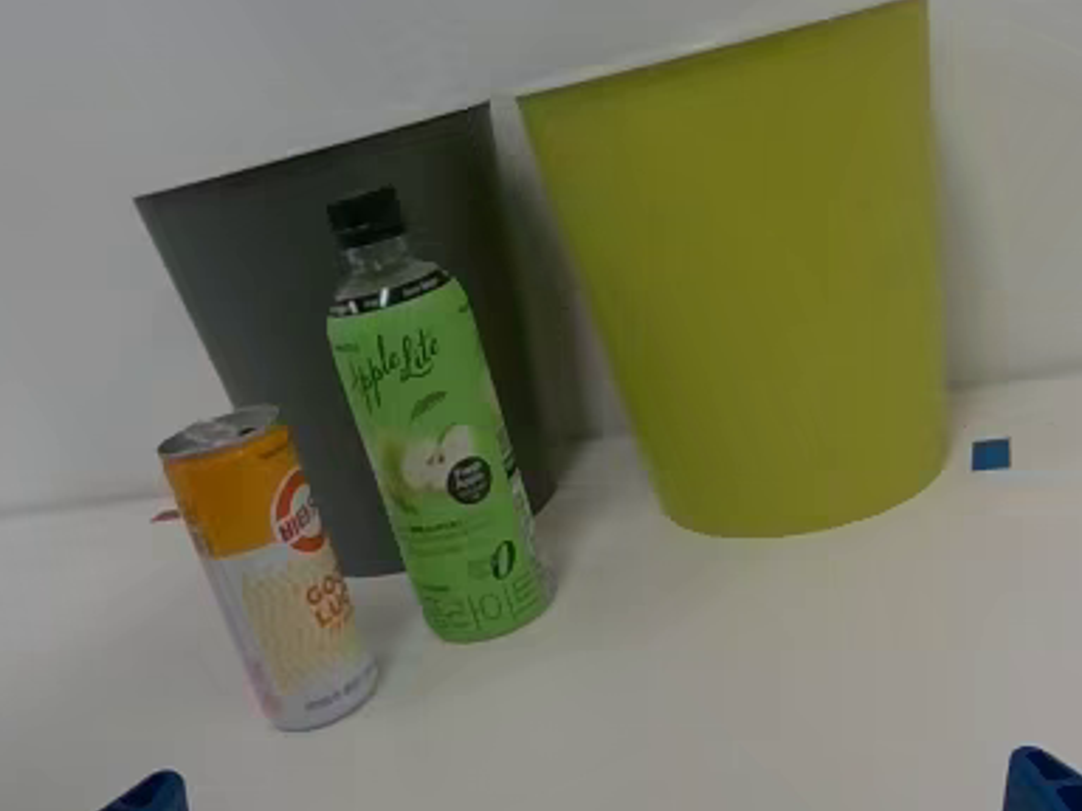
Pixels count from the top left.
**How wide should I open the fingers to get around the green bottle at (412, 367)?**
6 cm

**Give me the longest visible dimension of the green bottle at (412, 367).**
20 cm

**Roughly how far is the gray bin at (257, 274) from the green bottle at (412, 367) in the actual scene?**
12 cm

